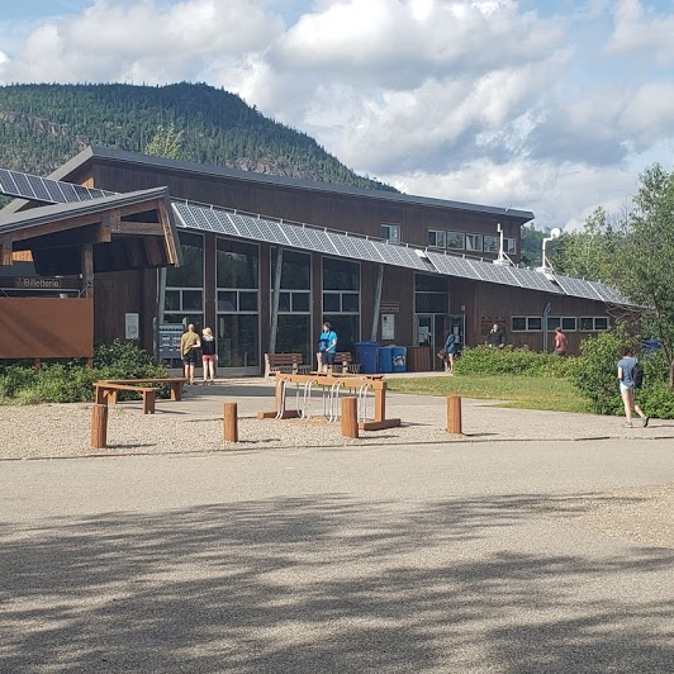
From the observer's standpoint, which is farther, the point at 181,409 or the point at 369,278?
the point at 369,278

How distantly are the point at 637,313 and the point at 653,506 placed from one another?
15675 mm

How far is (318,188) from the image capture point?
175ft

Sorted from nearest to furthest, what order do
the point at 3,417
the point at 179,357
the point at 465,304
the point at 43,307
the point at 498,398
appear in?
the point at 3,417 → the point at 43,307 → the point at 498,398 → the point at 179,357 → the point at 465,304

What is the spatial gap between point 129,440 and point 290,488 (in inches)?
246

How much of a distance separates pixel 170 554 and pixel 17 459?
25.8 feet

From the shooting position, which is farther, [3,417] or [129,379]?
[129,379]

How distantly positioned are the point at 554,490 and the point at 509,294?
36097mm

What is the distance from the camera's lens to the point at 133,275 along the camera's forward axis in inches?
1432

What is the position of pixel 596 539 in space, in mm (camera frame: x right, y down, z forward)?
(2065, 1621, 9790)

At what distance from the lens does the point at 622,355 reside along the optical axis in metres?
25.6

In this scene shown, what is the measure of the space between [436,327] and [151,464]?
32.3 meters

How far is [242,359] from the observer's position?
40.9 metres

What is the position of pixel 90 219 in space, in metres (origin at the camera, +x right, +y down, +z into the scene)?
(-5.40, -2.57, 25.85)

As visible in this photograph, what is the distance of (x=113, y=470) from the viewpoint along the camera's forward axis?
1468 cm

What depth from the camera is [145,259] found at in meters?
30.7

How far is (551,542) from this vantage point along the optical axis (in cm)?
954

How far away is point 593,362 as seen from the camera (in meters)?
26.6

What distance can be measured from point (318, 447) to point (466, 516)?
23.6 ft

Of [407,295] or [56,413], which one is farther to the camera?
[407,295]

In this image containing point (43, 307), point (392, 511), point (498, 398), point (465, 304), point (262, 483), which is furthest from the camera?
point (465, 304)

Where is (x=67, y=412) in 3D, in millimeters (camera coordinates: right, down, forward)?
(-5113, 1435, 22336)

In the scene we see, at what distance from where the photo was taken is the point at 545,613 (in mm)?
7131
